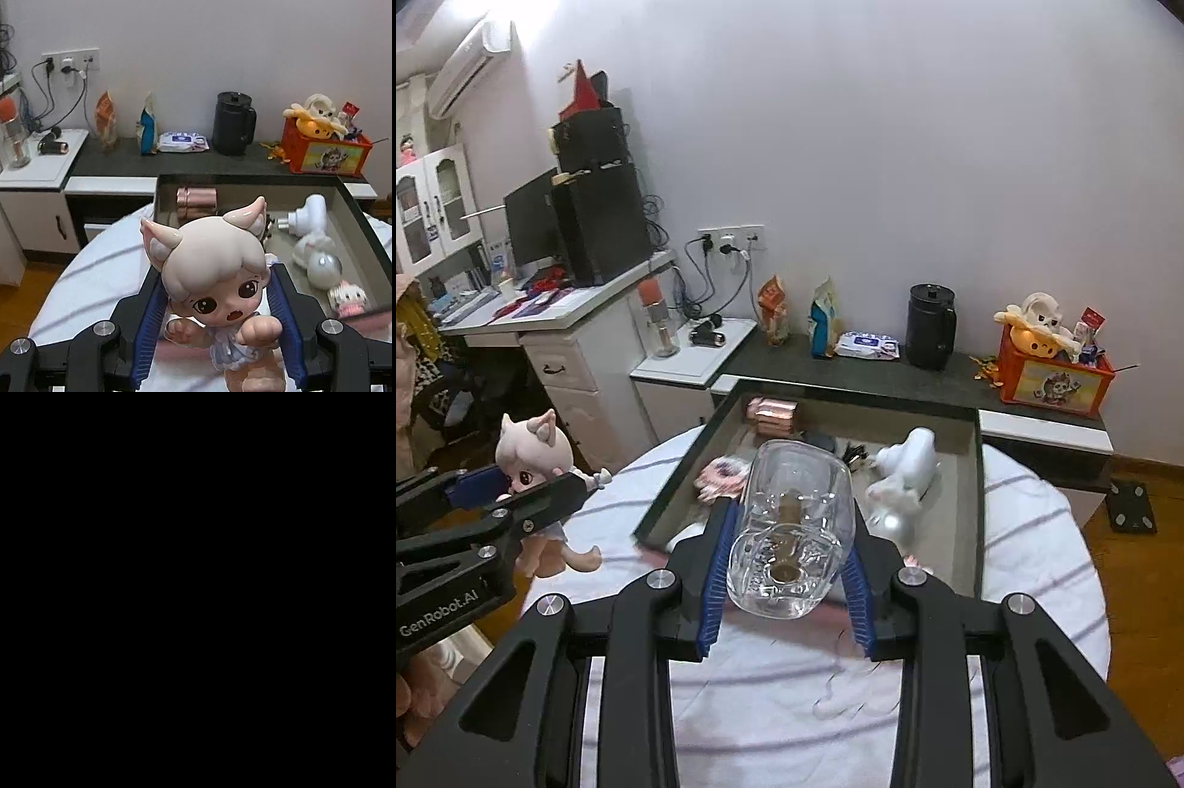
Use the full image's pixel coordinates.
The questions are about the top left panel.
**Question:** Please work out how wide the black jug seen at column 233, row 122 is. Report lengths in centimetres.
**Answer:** ~16.0 cm

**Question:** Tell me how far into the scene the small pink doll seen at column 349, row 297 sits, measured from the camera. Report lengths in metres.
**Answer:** ~0.293 m

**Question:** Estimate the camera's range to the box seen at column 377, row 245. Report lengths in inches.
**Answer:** ~12.9 in

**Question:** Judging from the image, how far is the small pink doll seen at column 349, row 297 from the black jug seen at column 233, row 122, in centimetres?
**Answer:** ~85.1 cm

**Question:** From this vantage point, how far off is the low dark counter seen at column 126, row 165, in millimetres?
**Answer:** ~1026 mm

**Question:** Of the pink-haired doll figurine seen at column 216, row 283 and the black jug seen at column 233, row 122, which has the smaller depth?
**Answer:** the pink-haired doll figurine

